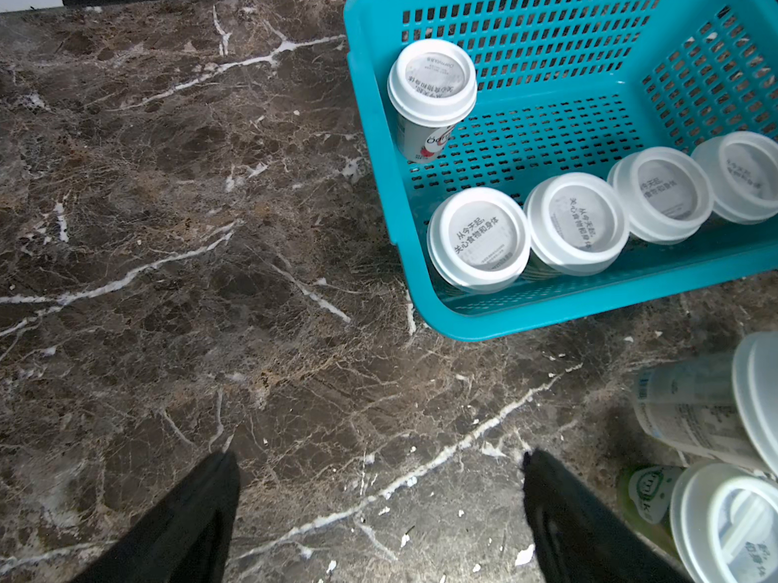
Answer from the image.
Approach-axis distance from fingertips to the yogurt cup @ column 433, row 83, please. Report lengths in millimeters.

248 millimeters

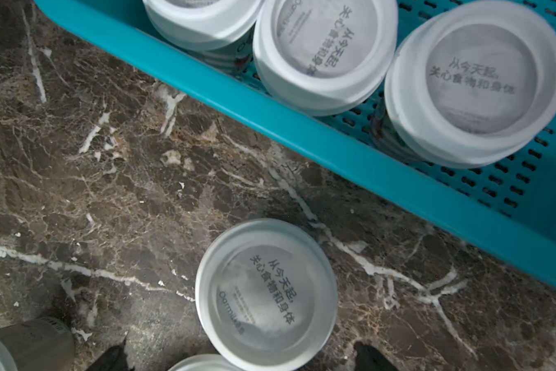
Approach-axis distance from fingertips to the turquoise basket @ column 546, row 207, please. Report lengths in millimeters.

103 millimeters

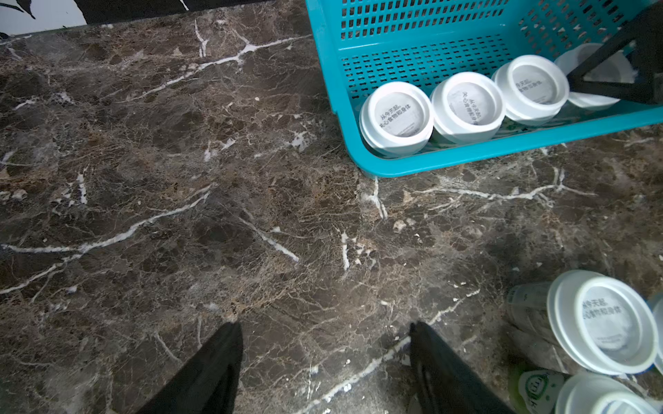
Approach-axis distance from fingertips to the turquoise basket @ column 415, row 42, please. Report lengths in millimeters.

349 millimeters

